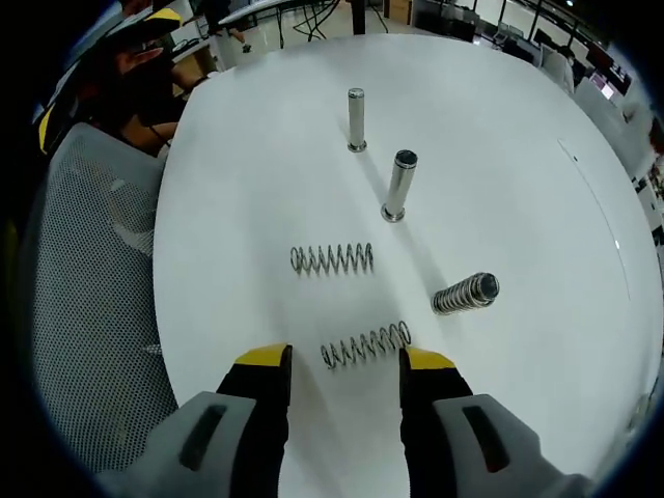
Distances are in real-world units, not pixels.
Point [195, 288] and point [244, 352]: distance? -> As the crow flies, point [195, 288] to point [244, 352] is 0.066 metres.
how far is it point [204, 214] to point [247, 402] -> Measured in 3D, the distance from point [204, 214] to point [247, 402] is 0.167 metres.
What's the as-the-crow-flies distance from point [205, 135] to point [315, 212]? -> The segment joining point [205, 135] and point [315, 212] has a length of 0.205 metres.
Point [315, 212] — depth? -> Measured from the camera, point [315, 212] is 0.159 metres away.
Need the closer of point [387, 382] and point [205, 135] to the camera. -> Measured from the camera, the closer of point [387, 382] and point [205, 135] is point [387, 382].
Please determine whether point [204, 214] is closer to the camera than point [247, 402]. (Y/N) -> N
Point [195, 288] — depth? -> Point [195, 288] has a depth from the camera of 0.146 metres.
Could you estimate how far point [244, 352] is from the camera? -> Along the camera's viewing axis, point [244, 352] is 0.129 metres out.
